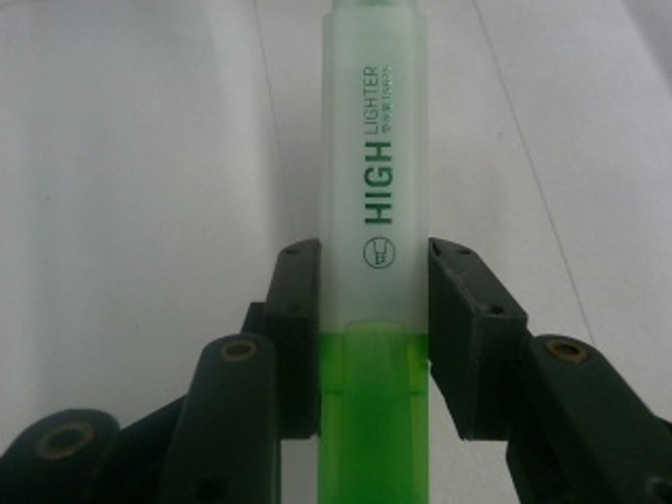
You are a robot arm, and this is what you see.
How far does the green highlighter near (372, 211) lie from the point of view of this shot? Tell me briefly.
Depth: 8.5 cm.
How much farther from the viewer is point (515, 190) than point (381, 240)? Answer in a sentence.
It's 8.3 cm farther away.
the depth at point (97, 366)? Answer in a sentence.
Its depth is about 14.5 cm.
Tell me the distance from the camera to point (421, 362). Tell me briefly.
8.2 cm from the camera.
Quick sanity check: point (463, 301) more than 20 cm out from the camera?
No
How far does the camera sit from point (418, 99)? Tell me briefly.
9.0 cm or so.
